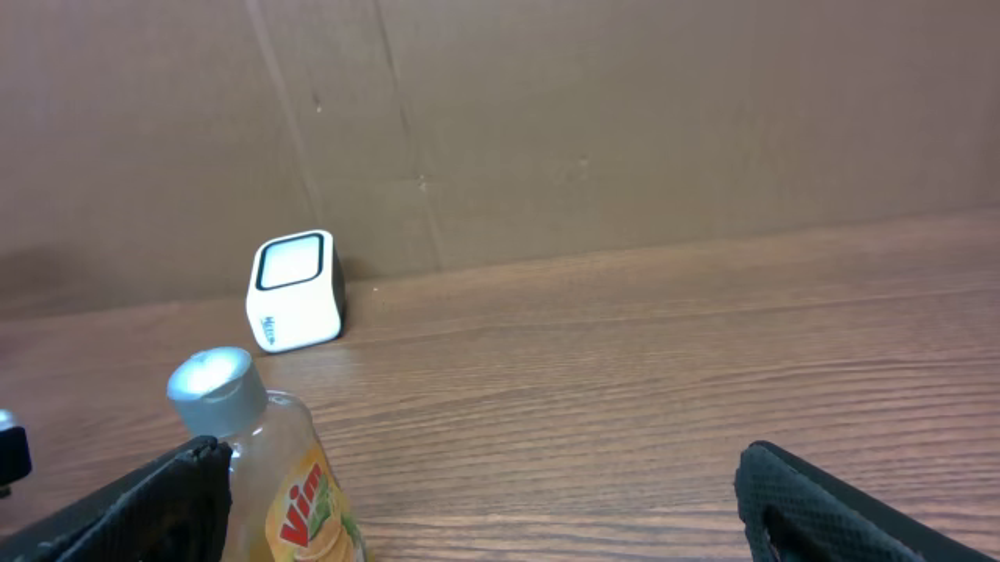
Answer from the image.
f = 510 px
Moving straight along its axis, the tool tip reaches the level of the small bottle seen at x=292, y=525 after 0.076 m.
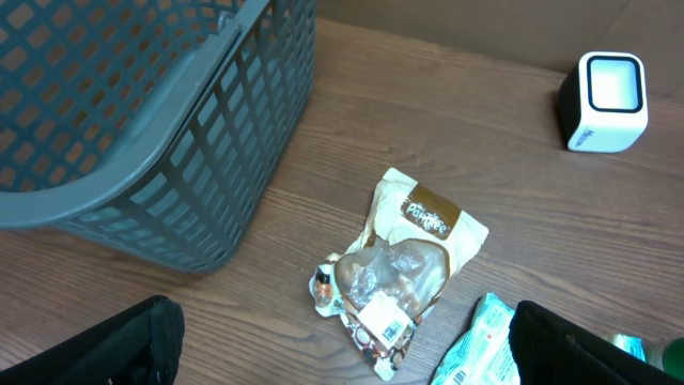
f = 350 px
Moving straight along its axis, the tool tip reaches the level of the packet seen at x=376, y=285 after 0.231 m.
